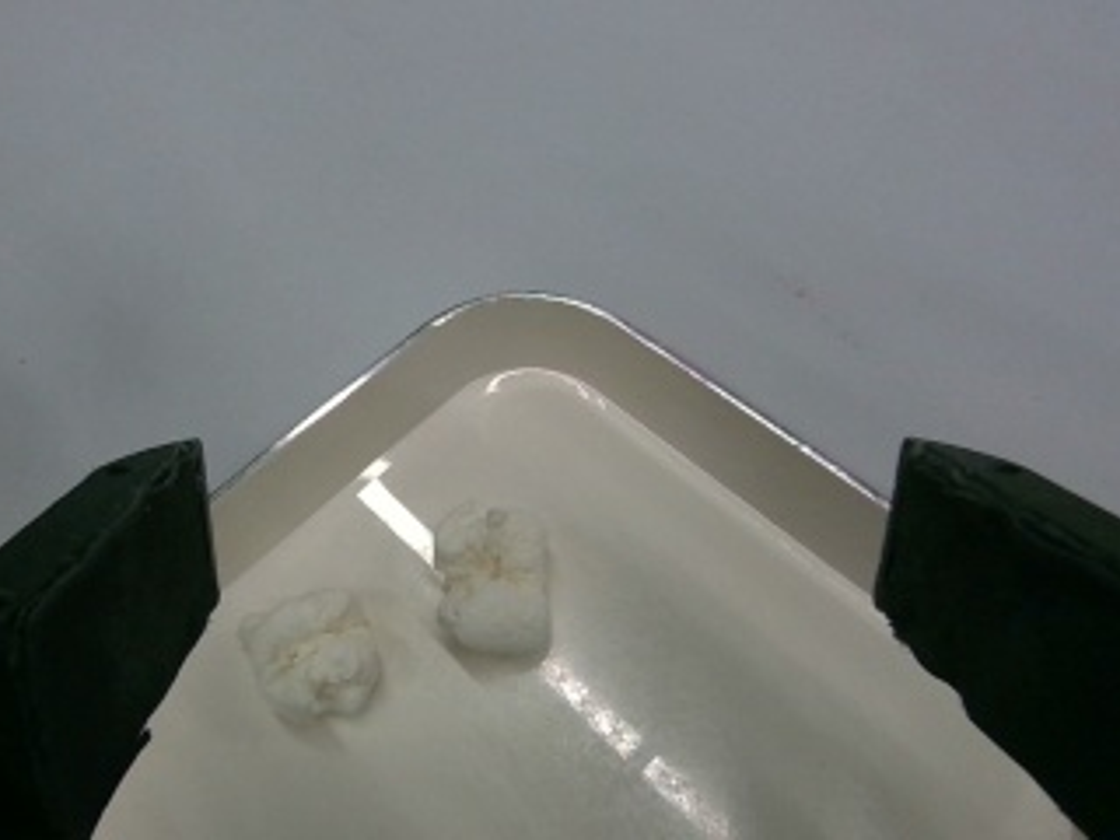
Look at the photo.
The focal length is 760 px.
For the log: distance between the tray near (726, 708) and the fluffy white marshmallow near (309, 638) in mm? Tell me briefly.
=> Around 74 mm, point to point.
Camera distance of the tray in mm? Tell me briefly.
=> Approximately 131 mm.
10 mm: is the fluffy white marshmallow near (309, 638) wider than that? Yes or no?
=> Yes
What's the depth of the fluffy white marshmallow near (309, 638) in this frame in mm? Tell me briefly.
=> About 134 mm from the camera.
